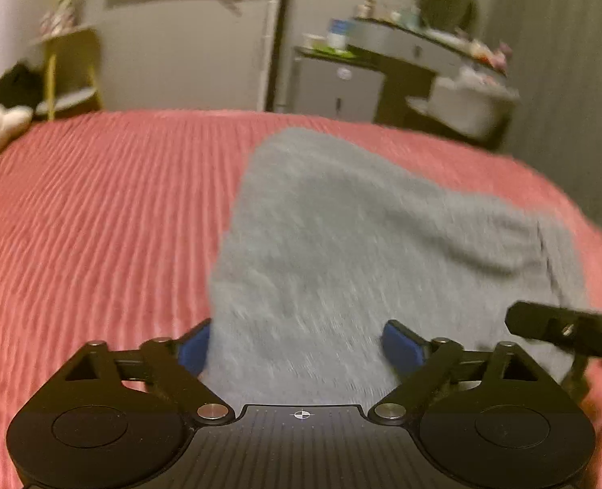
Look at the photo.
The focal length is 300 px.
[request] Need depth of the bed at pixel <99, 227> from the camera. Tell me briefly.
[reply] The z-distance from the camera to the bed at pixel <99, 227> is 0.237 meters.
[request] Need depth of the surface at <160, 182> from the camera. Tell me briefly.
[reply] The z-distance from the camera to the surface at <160, 182> is 0.302 meters.
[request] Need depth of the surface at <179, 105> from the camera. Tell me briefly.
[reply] The z-distance from the camera to the surface at <179, 105> is 1.667 meters.
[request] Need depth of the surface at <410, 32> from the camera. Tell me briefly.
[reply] The z-distance from the camera to the surface at <410, 32> is 1.102 meters.
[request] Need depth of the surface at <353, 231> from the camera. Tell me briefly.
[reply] The z-distance from the camera to the surface at <353, 231> is 0.215 meters.
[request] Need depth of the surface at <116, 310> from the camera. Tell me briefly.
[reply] The z-distance from the camera to the surface at <116, 310> is 0.181 meters.
